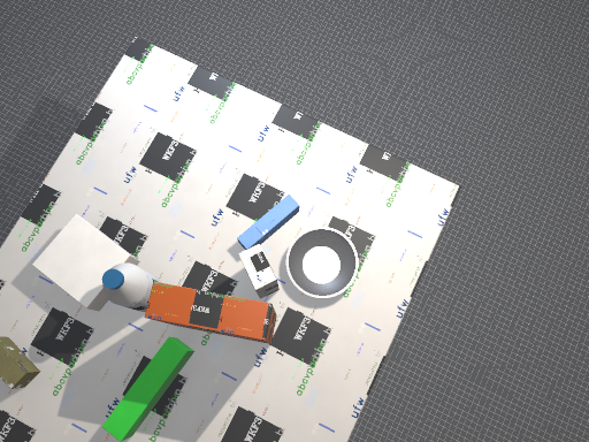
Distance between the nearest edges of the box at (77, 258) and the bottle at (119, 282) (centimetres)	1.3 centimeters
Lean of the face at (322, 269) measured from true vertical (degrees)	90°
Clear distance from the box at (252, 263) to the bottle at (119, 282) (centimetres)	15.6 centimeters
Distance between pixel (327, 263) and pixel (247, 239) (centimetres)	15.7 centimeters
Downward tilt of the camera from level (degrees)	76°
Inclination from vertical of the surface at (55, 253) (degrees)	90°
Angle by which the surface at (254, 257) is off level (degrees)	0°
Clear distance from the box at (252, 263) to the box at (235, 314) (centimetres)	2.4 centimeters
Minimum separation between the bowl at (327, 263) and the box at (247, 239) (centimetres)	3.9 centimeters
